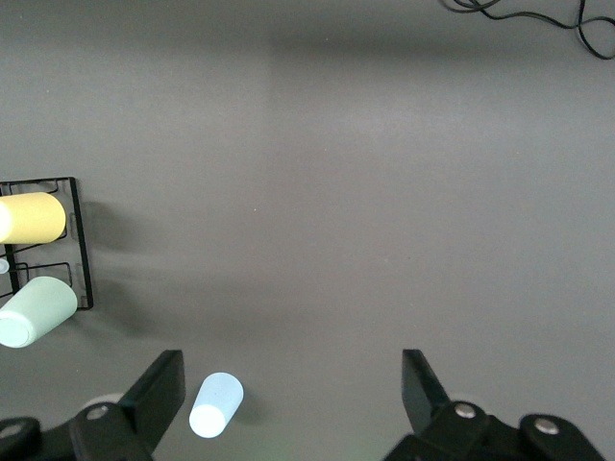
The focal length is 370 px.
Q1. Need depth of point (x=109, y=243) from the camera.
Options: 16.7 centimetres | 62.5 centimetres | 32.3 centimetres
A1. 62.5 centimetres

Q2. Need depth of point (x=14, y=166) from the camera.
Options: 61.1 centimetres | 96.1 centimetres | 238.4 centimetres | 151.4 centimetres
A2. 61.1 centimetres

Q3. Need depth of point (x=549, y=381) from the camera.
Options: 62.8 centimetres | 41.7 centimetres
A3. 62.8 centimetres

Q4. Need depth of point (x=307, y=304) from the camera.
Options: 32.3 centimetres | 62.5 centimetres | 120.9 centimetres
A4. 62.5 centimetres

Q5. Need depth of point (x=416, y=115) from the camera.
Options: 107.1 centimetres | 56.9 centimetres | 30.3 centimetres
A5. 56.9 centimetres

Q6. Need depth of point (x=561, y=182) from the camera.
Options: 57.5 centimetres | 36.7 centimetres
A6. 57.5 centimetres

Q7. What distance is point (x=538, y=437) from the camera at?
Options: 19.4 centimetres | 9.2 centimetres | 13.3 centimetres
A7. 9.2 centimetres

